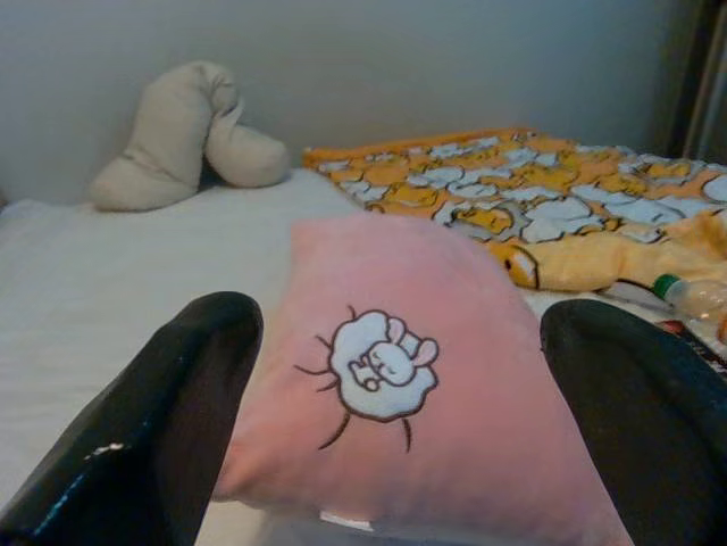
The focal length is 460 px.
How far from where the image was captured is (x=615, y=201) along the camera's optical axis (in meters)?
0.857

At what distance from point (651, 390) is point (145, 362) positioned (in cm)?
7.6

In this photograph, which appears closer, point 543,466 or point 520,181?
point 543,466

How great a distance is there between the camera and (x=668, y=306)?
52.1cm

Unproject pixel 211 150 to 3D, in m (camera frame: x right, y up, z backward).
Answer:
(-0.375, 0.294, -1.120)

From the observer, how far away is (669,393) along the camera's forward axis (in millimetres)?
66

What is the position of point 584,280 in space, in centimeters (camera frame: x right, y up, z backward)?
(27.5, -1.0, -58.6)

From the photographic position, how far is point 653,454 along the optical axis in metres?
0.068

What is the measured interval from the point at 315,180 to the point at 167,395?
114.1cm

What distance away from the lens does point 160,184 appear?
1061 millimetres

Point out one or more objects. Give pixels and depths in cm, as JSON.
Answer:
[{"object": "pink cushion", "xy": [398, 363], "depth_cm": 28.9}]

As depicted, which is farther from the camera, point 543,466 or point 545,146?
point 545,146

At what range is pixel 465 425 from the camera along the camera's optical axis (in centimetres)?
26.7

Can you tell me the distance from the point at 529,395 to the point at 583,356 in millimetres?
222

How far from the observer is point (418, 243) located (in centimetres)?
41.6

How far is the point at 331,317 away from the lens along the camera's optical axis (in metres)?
0.319

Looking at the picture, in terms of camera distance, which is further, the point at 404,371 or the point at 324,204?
the point at 324,204

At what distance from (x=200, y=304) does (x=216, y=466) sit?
0.031 m
